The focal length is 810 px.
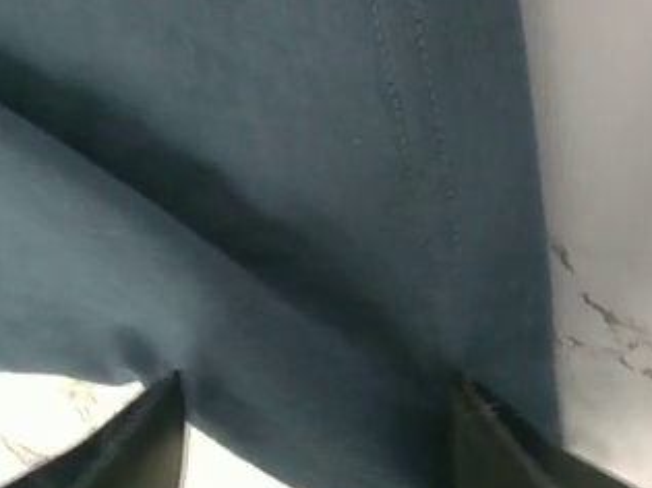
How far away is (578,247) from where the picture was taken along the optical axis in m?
0.132

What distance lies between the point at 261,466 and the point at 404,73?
0.091 meters

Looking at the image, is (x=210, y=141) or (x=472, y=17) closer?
(x=472, y=17)

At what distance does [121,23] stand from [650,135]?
86 mm

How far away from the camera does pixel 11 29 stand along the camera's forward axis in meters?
0.142

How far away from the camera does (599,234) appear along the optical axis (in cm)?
13.0

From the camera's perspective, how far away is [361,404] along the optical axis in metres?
0.153

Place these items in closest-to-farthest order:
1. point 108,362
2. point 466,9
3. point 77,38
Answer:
point 466,9 < point 77,38 < point 108,362

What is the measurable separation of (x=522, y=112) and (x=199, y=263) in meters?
0.062

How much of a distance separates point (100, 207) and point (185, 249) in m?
0.017

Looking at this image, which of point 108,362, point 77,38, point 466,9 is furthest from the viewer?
point 108,362

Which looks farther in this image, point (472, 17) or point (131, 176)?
point (131, 176)

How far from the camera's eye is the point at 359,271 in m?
0.143

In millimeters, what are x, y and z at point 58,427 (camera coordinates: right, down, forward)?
(-66, 45, 197)

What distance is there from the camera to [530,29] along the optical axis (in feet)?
0.388

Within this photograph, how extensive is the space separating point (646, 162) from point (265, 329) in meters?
0.071

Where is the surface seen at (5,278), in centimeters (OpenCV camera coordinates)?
(-6.8, 0.7, 17.0)

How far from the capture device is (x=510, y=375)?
14.5cm

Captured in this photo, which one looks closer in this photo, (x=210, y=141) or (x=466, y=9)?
(x=466, y=9)

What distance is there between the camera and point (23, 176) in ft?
0.484

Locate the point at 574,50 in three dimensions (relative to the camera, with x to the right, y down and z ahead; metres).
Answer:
(0.036, -0.028, 0.118)

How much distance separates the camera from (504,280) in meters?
0.136
